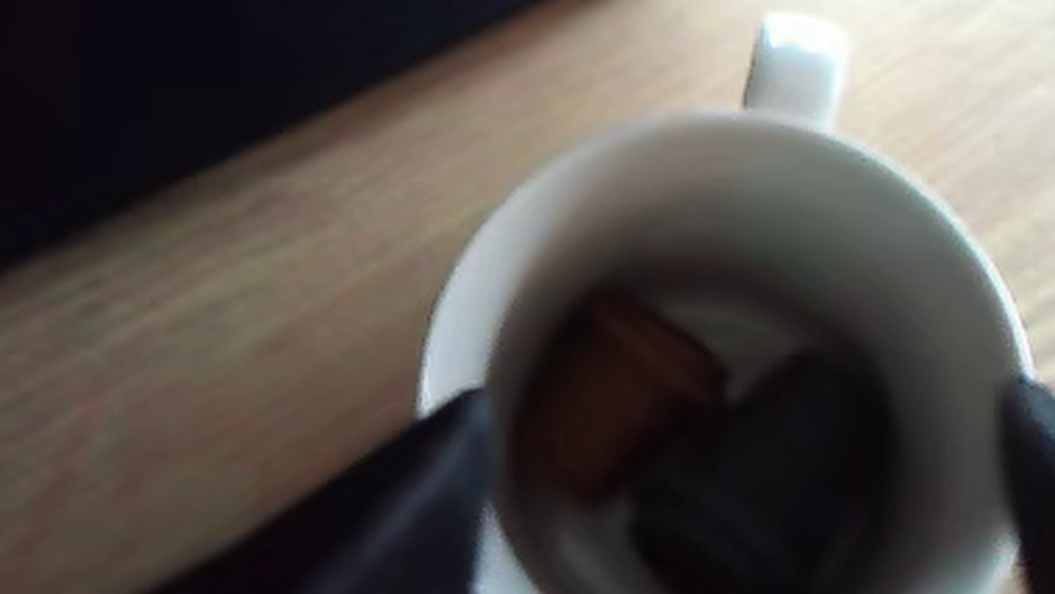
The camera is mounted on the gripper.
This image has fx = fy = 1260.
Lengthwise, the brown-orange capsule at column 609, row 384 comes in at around 4 cm.
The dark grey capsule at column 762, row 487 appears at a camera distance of 21 cm.
